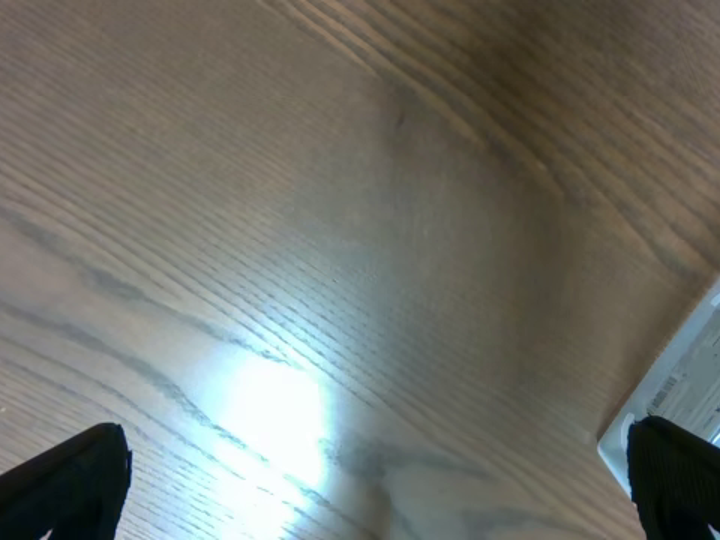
Guess how far pixel (483,44) is from the lens. [mm] -> Approx. 291 mm
Judging by depth only, is pixel (15,516) nearer to the viewer than pixel (242,377)? Return a boolean. -> True
Tell me the distance from the viewpoint to pixel (260,347). [mm] -> Approx. 319 mm
How far off is pixel (345,63) from whoever took this picture (mm)? -> Approx. 295 mm
Can you tell how far pixel (92,36) is from the camera (mm)? -> Approx. 297 mm
Estimate the camera's range to pixel (9,285). [mm] -> Approx. 318 mm
